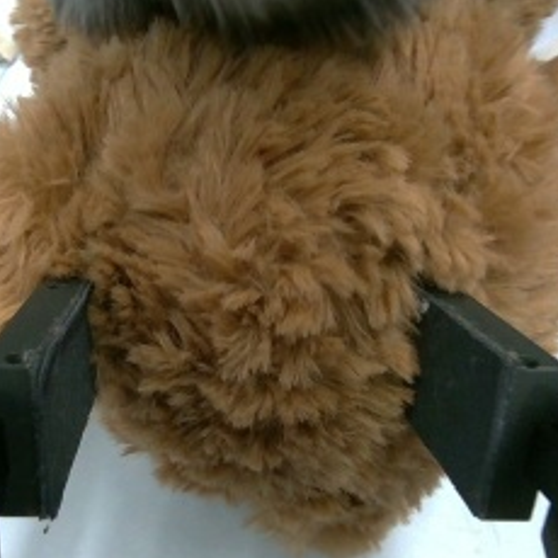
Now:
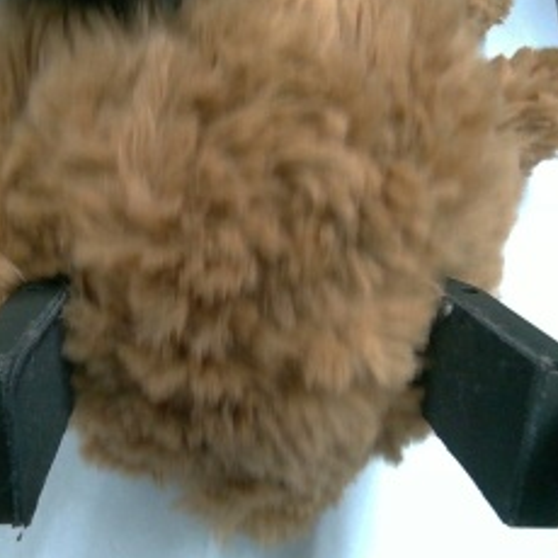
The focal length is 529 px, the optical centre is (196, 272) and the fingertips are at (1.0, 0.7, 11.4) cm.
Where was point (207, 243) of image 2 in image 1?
[281, 280]
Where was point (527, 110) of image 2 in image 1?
out of view
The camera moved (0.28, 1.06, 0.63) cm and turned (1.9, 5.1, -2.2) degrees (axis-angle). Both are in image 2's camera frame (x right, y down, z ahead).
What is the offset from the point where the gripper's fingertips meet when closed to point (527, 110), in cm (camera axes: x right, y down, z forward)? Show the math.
In image 1: out of view, so can't triangulate
Depth ≈ 14.2 cm
Right of the camera = (x - centre x) * depth / focal length = (527 - 196) * 14.2 / 529 = 8.9 cm
Down from the camera = (y - centre y) * depth / focal length = (110 - 272) * 14.2 / 529 = -4.3 cm
Offset = (right, down, depth) - fingertips = (8.9, -4.3, 14.2) - (1.0, 0.7, 11.4) = (7.9, -5.0, 2.8) cm
Is that point where the fingertips would close? no
